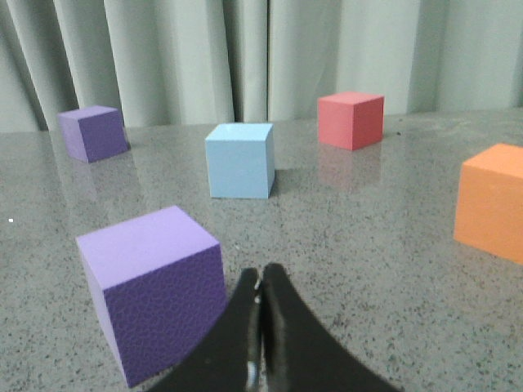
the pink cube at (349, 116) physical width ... 3.3 inches
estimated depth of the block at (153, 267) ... 7.7 inches
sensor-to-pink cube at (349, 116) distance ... 19.8 inches
